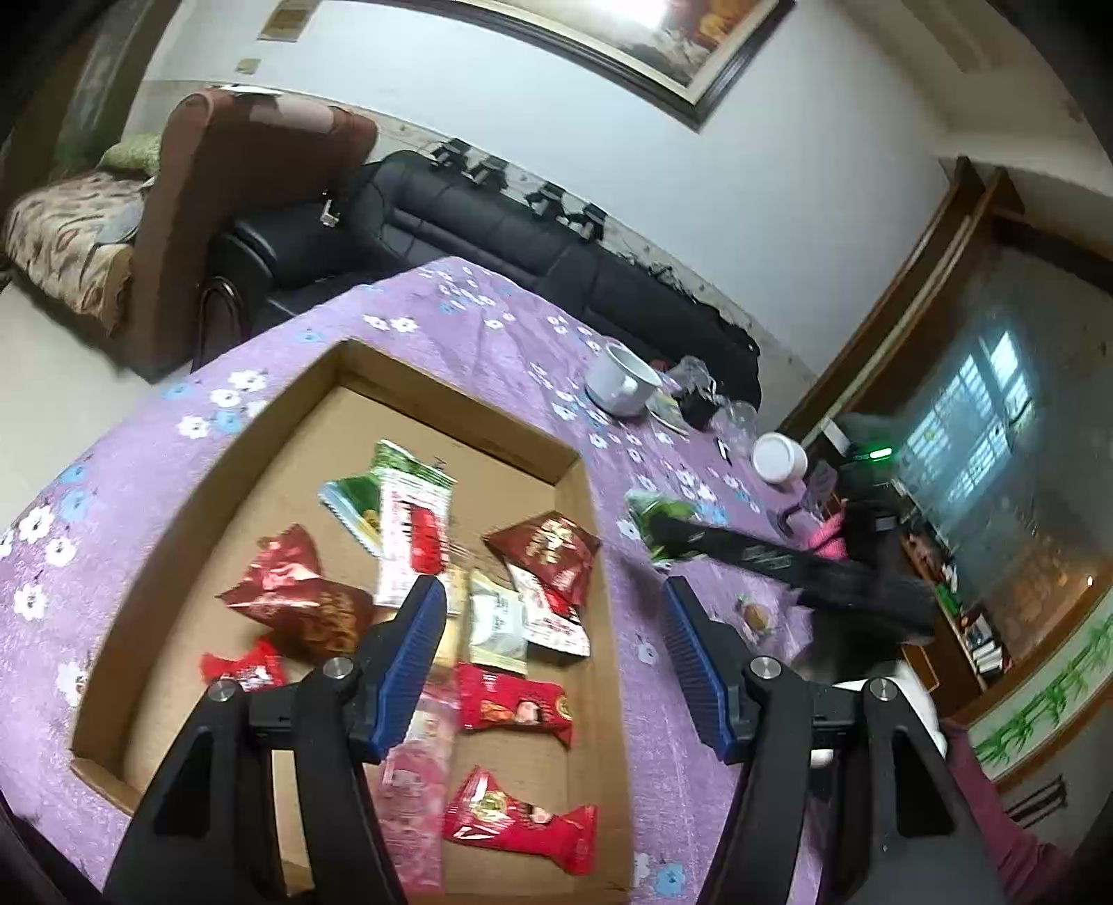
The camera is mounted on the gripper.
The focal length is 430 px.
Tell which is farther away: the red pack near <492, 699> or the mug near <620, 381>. The mug.
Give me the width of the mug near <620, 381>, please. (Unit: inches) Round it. I'd put it at 3 inches.
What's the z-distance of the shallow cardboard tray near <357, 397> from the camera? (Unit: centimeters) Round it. It's 29 centimeters away.
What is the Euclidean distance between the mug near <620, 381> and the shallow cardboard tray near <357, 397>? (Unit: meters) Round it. Roughly 0.30 meters in a straight line.
